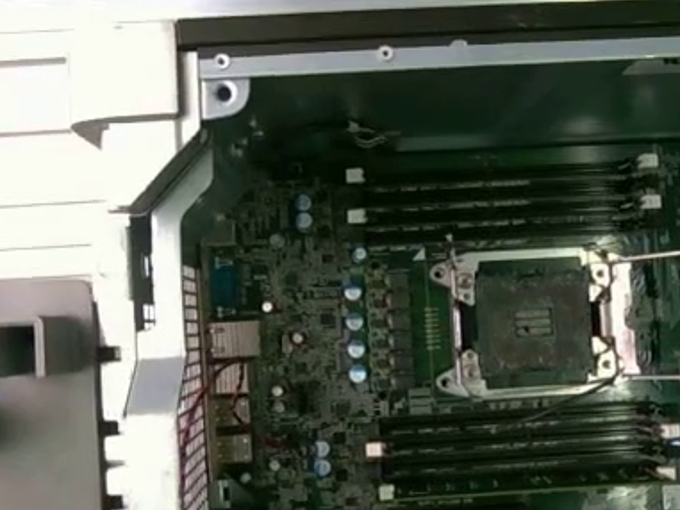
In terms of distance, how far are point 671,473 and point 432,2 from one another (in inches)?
10.86

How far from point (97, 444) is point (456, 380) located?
191mm

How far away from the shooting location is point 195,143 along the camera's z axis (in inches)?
8.85

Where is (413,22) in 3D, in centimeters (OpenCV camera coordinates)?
(2.2, -7.1, 22.0)

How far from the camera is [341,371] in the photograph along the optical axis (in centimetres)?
35.8

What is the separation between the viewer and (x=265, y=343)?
359 millimetres

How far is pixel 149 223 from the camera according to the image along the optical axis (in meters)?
0.231

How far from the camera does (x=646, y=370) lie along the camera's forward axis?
1.176 ft

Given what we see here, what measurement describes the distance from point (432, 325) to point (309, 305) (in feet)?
0.208

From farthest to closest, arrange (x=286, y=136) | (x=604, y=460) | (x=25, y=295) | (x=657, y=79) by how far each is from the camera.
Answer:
(x=25, y=295) > (x=604, y=460) > (x=286, y=136) > (x=657, y=79)

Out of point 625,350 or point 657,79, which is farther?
point 625,350

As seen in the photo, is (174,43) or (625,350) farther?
(625,350)

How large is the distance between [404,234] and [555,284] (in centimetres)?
8.2

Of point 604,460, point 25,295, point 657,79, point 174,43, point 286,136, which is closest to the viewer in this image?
point 174,43

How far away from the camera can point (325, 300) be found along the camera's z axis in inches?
14.23

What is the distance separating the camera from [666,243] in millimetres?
365

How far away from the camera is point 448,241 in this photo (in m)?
0.363

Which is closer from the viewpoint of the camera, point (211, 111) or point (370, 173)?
point (211, 111)

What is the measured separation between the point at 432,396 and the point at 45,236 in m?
0.224

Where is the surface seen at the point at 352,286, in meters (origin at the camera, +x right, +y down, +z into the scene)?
(0.007, 0.016, 0.356)

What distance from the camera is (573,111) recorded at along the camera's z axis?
1.009 feet

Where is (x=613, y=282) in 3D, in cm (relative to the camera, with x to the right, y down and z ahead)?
(13.9, 1.4, 35.6)

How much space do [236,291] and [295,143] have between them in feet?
0.266
